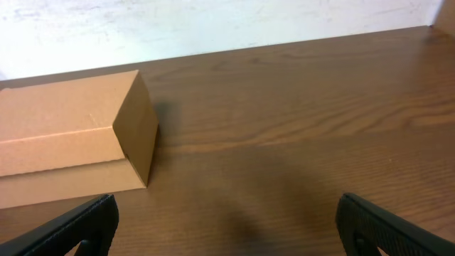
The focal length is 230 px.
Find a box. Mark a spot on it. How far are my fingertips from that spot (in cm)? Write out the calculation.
Where the fingertips would meet: at (224, 211), depth: about 9.5 cm
Box: at (79, 124), depth: about 23.3 cm
Ahead = object depth - fingertip depth = 23.3 - 9.5 = 13.8 cm
Right of the fingertips: about -14.8 cm
Down from the fingertips: about -3.8 cm
Straight-line distance = sqrt(ahead^2 + right^2 + down^2) = sqrt(13.8^2 + (-14.8)^2 + (-3.8)^2) = 20.6 cm
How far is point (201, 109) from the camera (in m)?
0.415
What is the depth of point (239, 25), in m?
0.566
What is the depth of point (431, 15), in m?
0.577
